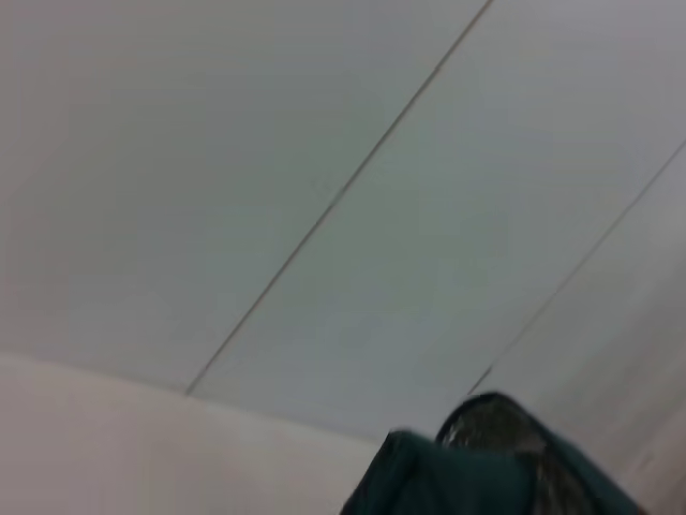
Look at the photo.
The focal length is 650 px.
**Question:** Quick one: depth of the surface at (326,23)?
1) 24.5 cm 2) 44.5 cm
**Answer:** 2)

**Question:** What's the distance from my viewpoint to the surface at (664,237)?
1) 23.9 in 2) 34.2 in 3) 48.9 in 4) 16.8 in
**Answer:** 2)

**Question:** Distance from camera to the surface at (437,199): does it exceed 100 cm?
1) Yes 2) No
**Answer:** 2)

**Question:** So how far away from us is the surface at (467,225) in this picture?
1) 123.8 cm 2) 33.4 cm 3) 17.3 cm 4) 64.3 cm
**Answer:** 4)

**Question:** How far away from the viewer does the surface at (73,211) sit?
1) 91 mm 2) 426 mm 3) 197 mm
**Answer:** 2)

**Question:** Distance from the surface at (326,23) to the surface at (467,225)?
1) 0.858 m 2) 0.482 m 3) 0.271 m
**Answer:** 3)

